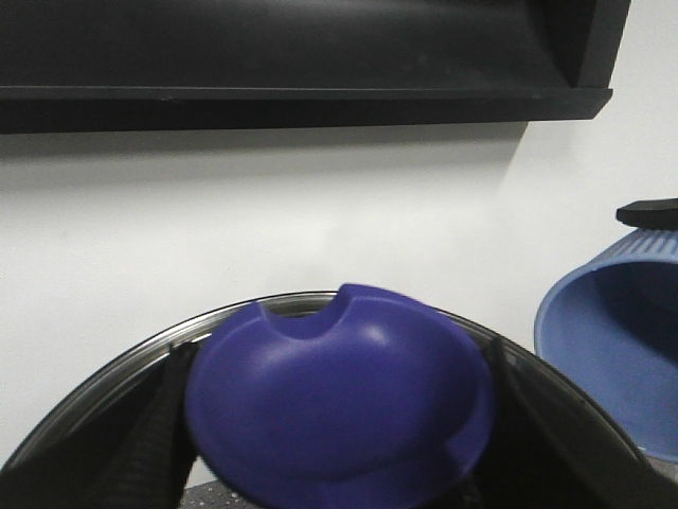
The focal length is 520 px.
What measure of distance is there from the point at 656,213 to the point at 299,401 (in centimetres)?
20.9

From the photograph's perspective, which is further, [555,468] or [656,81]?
[656,81]

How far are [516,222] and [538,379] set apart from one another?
44.9 cm

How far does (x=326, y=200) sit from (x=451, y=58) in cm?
14.0

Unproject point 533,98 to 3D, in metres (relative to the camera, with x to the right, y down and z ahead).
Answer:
(0.141, -0.097, 0.381)

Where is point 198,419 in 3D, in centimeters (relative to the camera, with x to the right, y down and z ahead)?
(-2.2, 3.0, 8.2)

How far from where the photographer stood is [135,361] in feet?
0.463

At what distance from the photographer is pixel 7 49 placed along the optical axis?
0.255m

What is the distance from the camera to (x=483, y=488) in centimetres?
8.5

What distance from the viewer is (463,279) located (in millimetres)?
504

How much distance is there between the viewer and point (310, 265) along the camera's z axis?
42.7 cm

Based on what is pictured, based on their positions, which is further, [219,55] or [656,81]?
[656,81]

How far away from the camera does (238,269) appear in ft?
1.312

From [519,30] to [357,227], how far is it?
0.196 metres

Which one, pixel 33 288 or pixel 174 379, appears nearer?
pixel 174 379

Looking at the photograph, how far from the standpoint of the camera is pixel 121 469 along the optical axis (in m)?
0.061

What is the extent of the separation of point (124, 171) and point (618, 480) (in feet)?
1.108

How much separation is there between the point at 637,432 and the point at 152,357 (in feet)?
0.718

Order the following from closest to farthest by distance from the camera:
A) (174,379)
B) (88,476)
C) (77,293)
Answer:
(88,476) < (174,379) < (77,293)

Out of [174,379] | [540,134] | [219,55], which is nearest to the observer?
[174,379]

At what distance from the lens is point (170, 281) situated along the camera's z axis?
0.379 m

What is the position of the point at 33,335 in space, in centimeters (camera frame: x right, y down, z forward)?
(-20.5, 7.0, 35.0)

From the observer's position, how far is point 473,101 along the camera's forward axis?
14.16 inches
